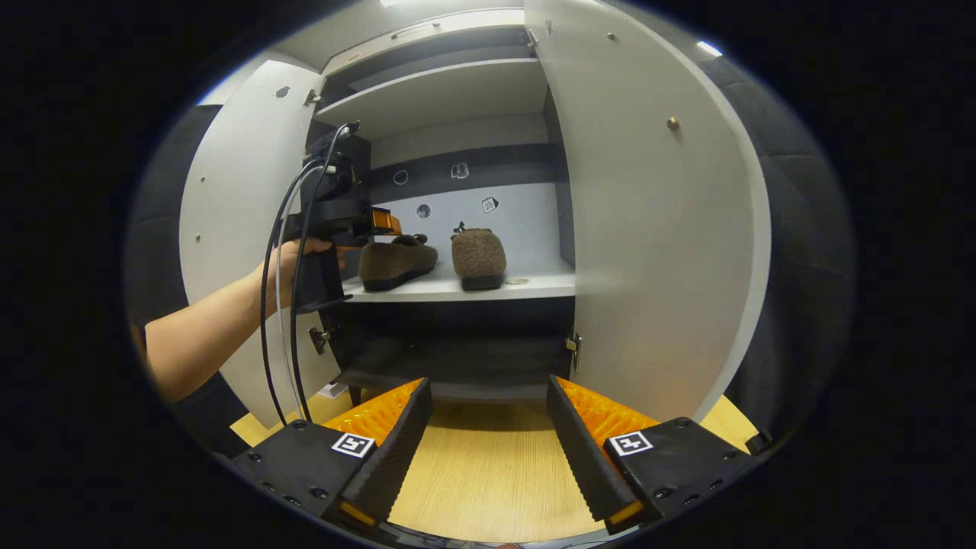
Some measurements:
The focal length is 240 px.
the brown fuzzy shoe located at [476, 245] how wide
2.8 inches, roughly.

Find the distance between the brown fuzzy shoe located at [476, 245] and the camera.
The camera is 12.5 inches from the brown fuzzy shoe located at [476, 245].

